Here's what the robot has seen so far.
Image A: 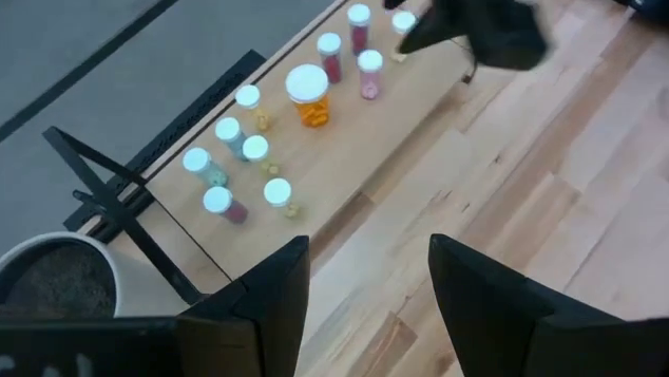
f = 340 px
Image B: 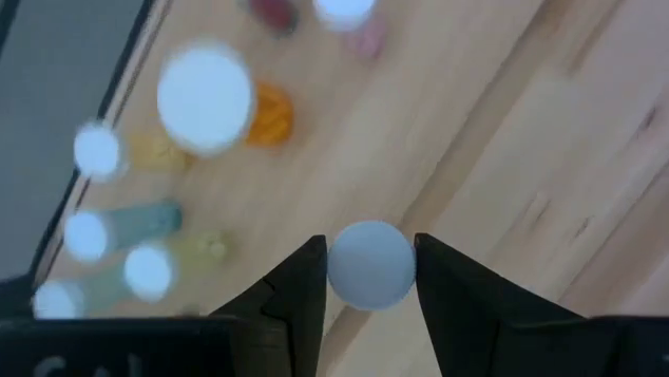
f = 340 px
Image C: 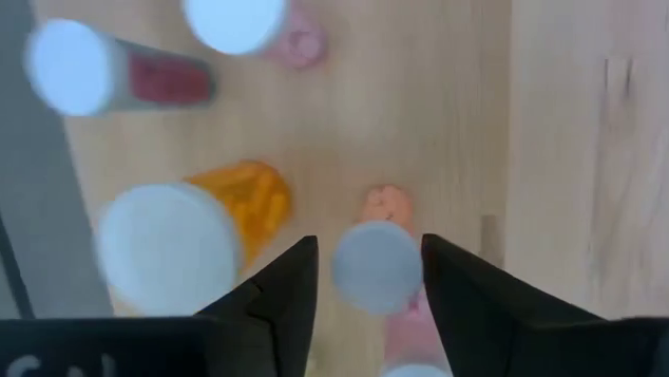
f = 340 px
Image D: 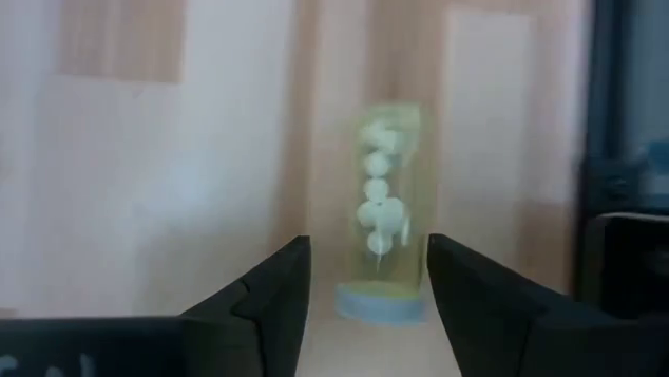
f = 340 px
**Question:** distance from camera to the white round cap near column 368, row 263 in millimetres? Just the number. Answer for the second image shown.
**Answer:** 99

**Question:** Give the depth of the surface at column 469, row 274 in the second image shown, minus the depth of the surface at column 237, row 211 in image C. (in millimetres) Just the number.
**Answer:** -39

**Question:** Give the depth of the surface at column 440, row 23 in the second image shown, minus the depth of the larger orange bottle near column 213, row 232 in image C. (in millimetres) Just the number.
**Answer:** 92

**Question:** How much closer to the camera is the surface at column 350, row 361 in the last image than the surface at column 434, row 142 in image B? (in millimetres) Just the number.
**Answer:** 79

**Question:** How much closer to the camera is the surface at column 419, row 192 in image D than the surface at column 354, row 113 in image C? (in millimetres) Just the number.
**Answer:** 30

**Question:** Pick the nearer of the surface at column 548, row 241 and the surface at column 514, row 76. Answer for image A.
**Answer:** surface at column 548, row 241

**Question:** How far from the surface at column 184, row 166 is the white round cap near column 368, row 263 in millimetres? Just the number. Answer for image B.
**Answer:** 171

